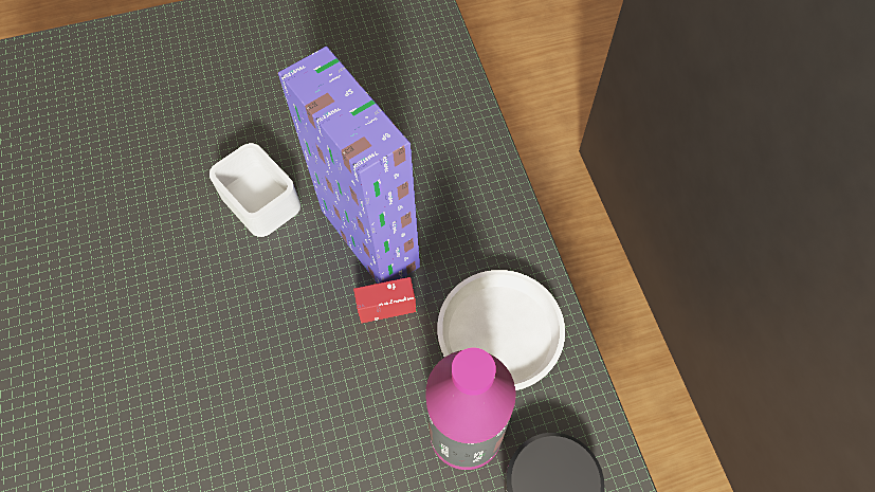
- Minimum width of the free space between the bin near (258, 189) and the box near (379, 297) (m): 0.123m
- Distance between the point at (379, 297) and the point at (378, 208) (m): 0.128m
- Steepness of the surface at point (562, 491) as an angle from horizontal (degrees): 0 deg
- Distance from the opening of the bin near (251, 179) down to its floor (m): 0.036m
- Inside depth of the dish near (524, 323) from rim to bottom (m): 0.017m
